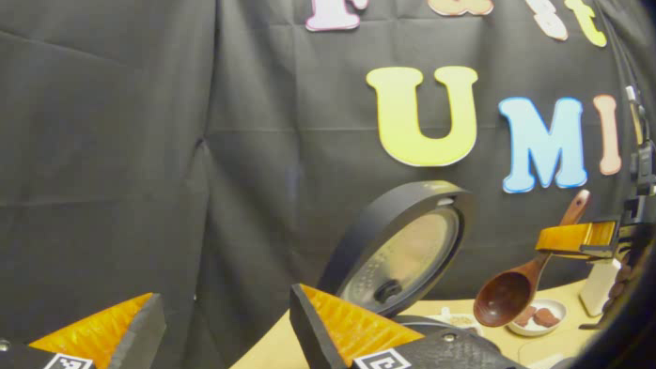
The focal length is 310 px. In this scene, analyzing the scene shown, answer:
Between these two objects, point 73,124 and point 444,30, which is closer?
point 73,124

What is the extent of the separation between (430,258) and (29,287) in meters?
0.806

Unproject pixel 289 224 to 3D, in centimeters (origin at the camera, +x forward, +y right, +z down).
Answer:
(98.3, -12.0, 15.2)

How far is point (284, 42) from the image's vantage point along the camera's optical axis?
0.978 metres

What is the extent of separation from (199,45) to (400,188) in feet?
3.248

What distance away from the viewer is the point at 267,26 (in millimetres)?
985

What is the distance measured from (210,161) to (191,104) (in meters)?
0.248

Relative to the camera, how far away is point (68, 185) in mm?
491

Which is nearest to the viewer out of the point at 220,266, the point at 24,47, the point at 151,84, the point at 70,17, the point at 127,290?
the point at 24,47

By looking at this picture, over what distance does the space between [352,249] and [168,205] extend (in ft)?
2.272

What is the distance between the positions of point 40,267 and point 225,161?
726mm

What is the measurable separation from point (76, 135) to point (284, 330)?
0.770 meters

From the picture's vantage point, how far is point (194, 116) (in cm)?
92.6

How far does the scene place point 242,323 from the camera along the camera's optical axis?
3.514 feet

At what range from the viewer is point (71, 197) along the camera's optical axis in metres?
0.502

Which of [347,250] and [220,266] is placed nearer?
[347,250]

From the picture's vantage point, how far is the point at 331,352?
99 mm

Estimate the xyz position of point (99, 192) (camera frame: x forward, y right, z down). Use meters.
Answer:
(0.577, -0.547, 0.039)

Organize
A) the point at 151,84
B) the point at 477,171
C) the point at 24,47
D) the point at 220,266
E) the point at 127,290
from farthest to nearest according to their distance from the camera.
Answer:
the point at 220,266, the point at 477,171, the point at 151,84, the point at 127,290, the point at 24,47

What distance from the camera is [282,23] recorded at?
97.8 cm

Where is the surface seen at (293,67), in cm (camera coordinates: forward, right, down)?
(97.3, -10.1, -46.2)

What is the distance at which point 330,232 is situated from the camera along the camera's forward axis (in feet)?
3.140

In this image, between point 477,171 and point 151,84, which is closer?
point 151,84
